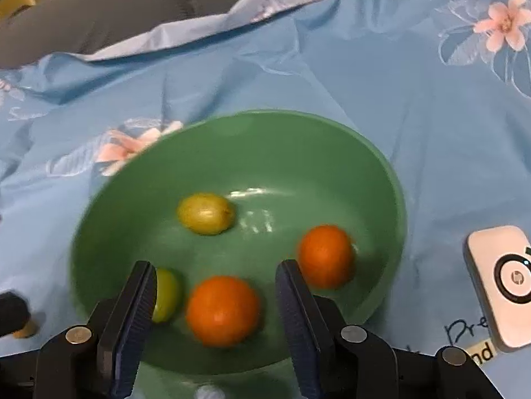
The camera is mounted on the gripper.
toward the blue floral cloth at <419, 47>, the camera-relative depth direction for the yellowish fruit at <206, 213>: farther
To place the yellowish fruit at <206, 213> at the green bowl at <294, 172>, the robot would have to move it horizontally to the right in the image.
Moving the blue floral cloth at <419, 47> over to the big orange at <225, 308> requires a horizontal shift in the frame to the left.
